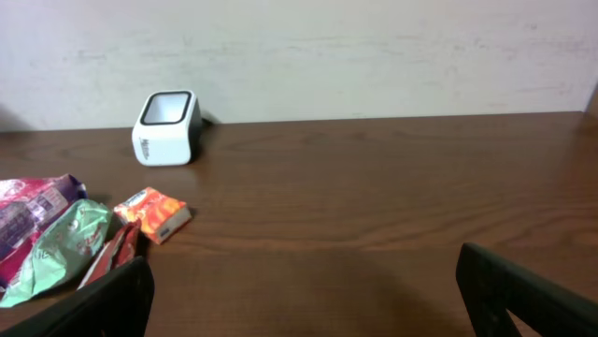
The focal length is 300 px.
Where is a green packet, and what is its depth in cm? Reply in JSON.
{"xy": [69, 242], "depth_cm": 30.6}
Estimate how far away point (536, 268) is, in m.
0.287
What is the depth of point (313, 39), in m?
0.533
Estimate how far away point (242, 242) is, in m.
0.334
